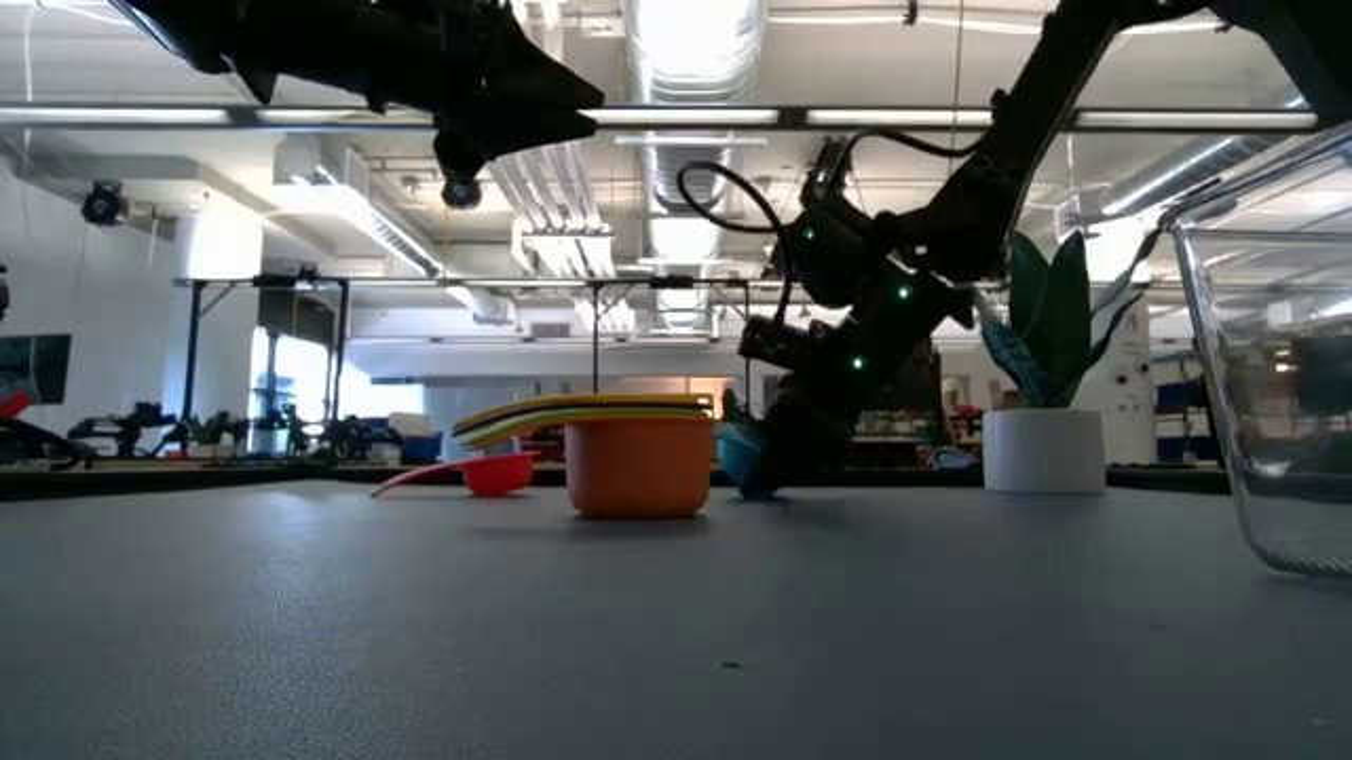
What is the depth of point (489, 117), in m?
0.476
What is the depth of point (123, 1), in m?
0.397
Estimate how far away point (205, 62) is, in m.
0.435
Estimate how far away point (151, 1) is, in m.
0.389
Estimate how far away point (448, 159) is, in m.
0.503
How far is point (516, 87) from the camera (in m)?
0.422
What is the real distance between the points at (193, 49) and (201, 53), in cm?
0.5
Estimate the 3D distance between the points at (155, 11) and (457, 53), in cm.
17.4
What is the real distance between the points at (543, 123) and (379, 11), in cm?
11.6
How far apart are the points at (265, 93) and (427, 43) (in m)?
0.109
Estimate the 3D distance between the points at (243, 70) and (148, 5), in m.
0.056
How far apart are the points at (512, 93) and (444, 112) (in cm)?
5.4
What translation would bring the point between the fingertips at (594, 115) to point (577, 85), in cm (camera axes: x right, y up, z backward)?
-0.8, 1.0, 2.4
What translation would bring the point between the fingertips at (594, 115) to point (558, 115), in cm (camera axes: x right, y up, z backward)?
-2.6, 0.4, -1.0
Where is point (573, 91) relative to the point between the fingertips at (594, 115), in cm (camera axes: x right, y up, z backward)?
-1.1, 0.5, 2.6
